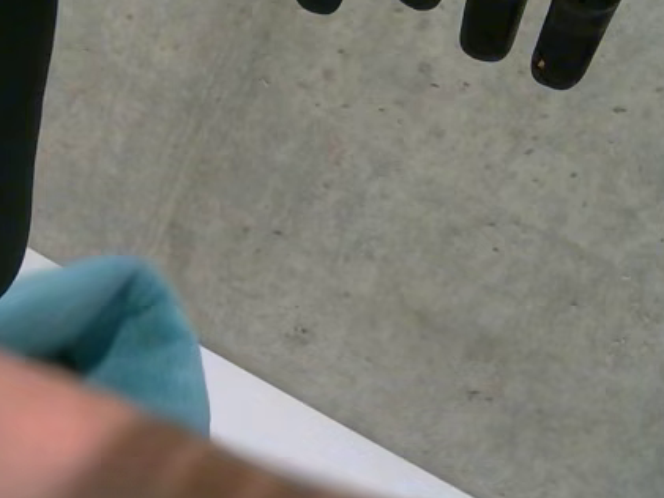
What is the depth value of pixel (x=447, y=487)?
0.717 meters.
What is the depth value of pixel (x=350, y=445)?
0.705 meters.
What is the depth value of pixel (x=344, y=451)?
0.688 meters.
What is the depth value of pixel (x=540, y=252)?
0.674 meters.
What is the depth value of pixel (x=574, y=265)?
0.669 meters.
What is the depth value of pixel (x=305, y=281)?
0.723 meters.
